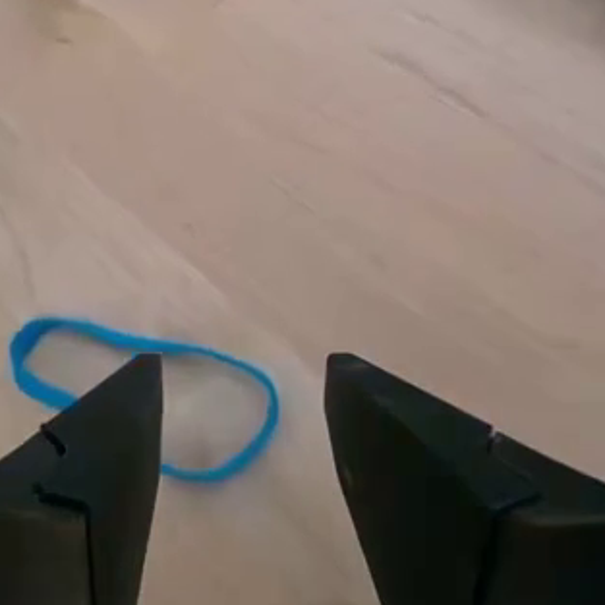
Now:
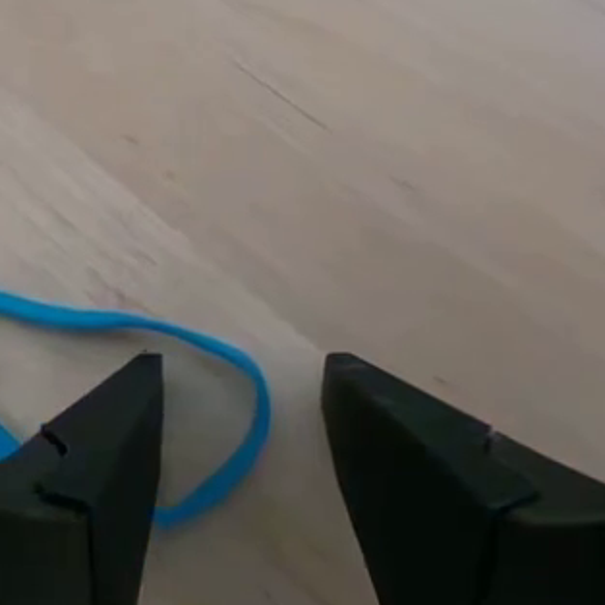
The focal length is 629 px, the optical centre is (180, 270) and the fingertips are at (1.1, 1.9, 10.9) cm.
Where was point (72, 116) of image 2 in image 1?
[146, 206]
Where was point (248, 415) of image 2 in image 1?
[262, 413]
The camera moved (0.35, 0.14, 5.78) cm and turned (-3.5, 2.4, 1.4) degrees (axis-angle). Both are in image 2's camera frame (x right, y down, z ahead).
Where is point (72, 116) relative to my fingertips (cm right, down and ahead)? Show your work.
In image 1: (146, 206)
Lens distortion: small
Corrected for the turn = (146, 206) rotated by (3.5, -2.4, -1.4) degrees = (117, 168)
Shift in y = 168 - 116 = 52 px
Pixels from centre = 168 - 270 = -102 px
Depth = (focal length × move down - pixels from centre × move ahead) / shift = (629 × 0.14 - (-102) × 5.78) / 52 = (88.06 - (-589.56)) / 52 = 677.62 / 52 = 13.0 cm
Right of the camera = (x - centre x) × depth / focal length = (72 - 180) × 13.0 / 629 = -2.2 cm
Down from the camera = (y - centre y) × depth / focal length = (116 - 270) × 13.0 / 629 = -3.2 cm
Offset = (right, down, depth) - fingertips = (-2.2, -3.2, 13.0) - (1.1, 1.9, 10.9) = (-3.3, -5.1, 2.1) cm
Is that point where the fingertips would close? no
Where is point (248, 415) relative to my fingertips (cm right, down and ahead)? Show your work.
In image 1: (262, 413)
Lens distortion: small
Corrected for the turn = (262, 413) rotated by (3.5, -2.4, -1.4) degrees = (237, 371)
Shift in y = 371 - 415 = -44 px
Pixels from centre = 371 - 270 = 101 px
Depth = (focal length × move down - pixels from centre × move ahead) / shift = (629 × 0.14 - 101 × 5.78) / (-44) = (88.06 - 583.78) / (-44) = -495.72 / (-44) = 11.3 cm
Right of the camera = (x - centre x) × depth / focal length = (248 - 180) × 11.3 / 629 = 1.2 cm
Down from the camera = (y - centre y) × depth / focal length = (415 - 270) × 11.3 / 629 = 2.6 cm
Offset = (right, down, depth) - fingertips = (1.2, 2.6, 11.3) - (1.1, 1.9, 10.9) = (0.1, 0.7, 0.4) cm
Is that point where the fingertips would close? yes
